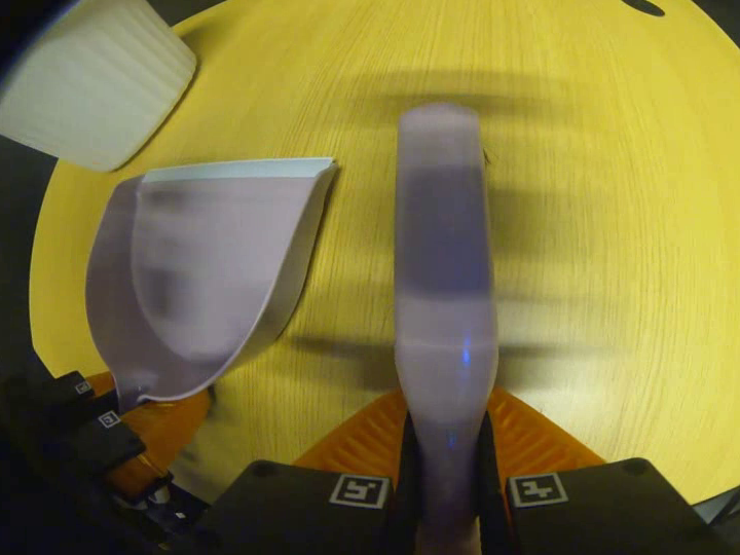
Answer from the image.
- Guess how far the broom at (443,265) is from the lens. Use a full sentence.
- From the viewpoint of this photo, the broom at (443,265) is 10.2 cm away.
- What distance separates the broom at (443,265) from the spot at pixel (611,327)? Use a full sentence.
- The broom at (443,265) and the spot at pixel (611,327) sit about 10.9 cm from each other.
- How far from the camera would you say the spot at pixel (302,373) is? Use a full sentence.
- The distance between the lens and the spot at pixel (302,373) is 17.6 cm.
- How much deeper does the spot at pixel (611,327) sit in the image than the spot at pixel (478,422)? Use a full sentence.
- The depth of the spot at pixel (611,327) exceeds that of the spot at pixel (478,422) by 3.4 cm.
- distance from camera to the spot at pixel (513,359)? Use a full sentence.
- The camera sees the spot at pixel (513,359) at a depth of 14.7 cm.
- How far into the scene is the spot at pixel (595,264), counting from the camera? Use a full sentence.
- The spot at pixel (595,264) sits 13.7 cm from the camera.
